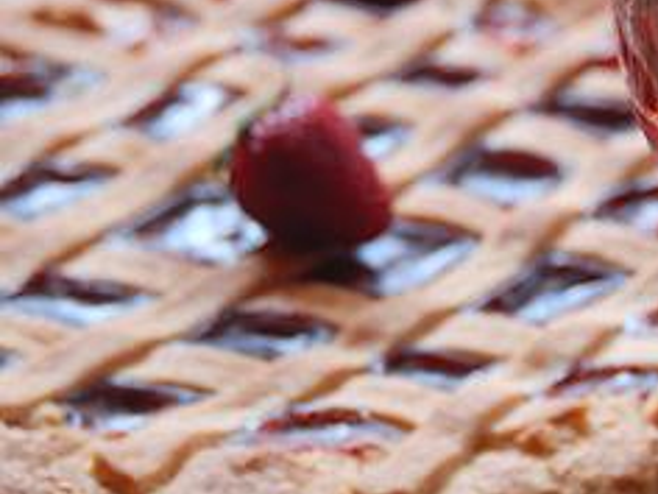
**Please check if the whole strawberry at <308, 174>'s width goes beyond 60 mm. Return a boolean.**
false

